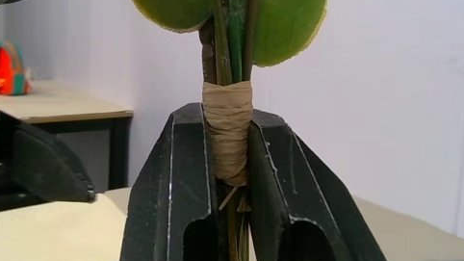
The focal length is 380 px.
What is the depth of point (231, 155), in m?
0.082
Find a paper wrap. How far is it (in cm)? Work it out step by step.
Position in the image: (227, 130)
Edges: (227, 86), (229, 185)
Span in pixels = sqrt((229 - 227)^2 + (185 - 86)^2) = 99 px
Real span ≈ 2.2 cm
Distance = focal length * real span / span in pixels = 380 * 2.2 / 99 = 8.4 cm
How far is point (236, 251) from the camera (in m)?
0.084
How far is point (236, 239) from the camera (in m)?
0.084
